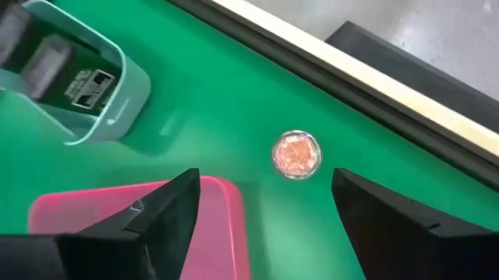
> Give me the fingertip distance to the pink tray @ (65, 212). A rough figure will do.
24 centimetres
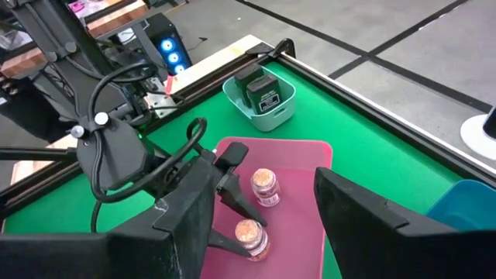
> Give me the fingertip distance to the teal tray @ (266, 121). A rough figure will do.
37 centimetres
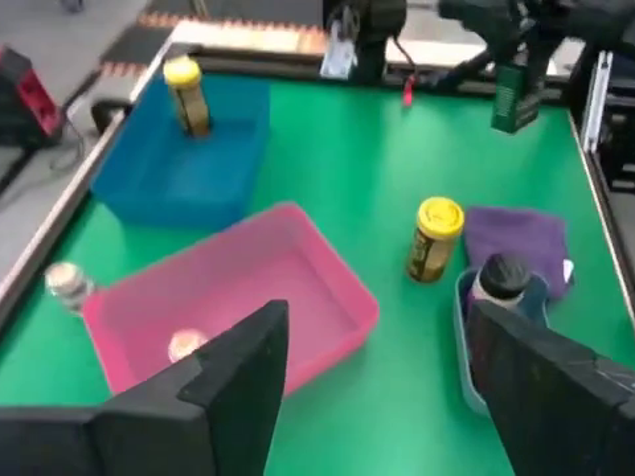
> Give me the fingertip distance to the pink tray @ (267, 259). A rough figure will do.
45 centimetres
